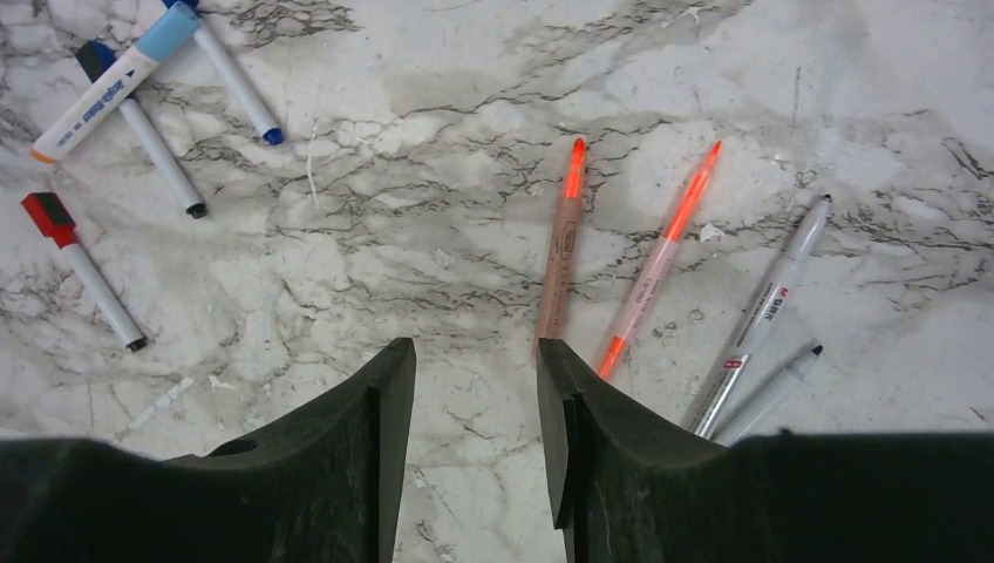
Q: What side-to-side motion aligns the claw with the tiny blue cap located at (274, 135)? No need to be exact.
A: 104 millimetres left
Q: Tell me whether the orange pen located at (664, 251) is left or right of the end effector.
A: right
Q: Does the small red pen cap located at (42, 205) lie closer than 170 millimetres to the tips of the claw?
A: no
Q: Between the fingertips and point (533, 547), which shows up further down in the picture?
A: point (533, 547)
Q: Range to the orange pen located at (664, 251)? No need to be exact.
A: 222 millimetres
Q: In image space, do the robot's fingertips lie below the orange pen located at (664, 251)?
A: yes
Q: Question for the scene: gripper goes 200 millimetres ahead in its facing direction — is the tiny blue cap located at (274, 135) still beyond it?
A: no
